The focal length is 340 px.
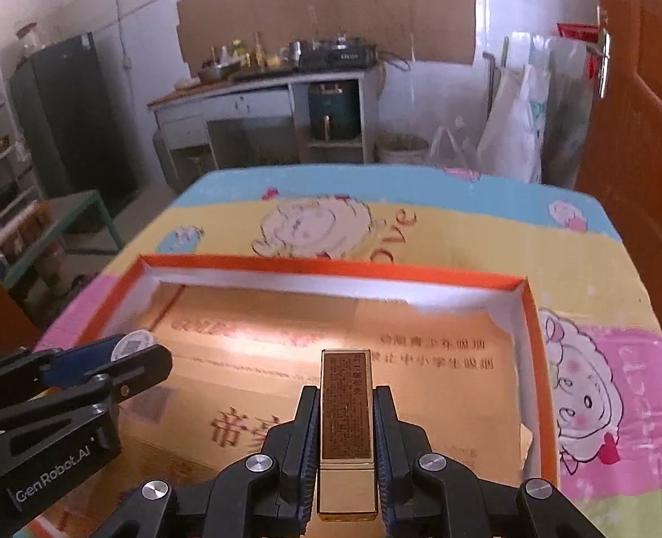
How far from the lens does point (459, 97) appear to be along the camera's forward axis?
5.317 ft

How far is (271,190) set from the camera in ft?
1.284

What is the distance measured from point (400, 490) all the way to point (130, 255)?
0.364 m

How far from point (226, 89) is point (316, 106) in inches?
17.38

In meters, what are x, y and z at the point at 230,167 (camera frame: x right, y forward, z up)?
(-0.581, 1.873, 0.591)

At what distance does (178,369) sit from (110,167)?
271.7 centimetres

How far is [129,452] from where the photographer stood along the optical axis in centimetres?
15.9

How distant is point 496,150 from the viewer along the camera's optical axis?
1182 millimetres

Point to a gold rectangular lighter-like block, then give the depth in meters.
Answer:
[347, 418], 0.099 meters

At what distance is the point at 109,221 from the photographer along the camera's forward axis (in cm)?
135.7

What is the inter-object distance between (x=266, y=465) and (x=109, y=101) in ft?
9.578

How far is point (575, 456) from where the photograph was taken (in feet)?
0.427

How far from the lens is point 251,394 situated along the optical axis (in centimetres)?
18.1

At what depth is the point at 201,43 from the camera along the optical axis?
1768mm

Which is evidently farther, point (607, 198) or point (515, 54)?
point (515, 54)

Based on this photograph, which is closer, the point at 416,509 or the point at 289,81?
the point at 416,509

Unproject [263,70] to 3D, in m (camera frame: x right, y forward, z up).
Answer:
(-0.345, 1.501, 1.001)

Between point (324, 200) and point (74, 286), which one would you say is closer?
point (324, 200)
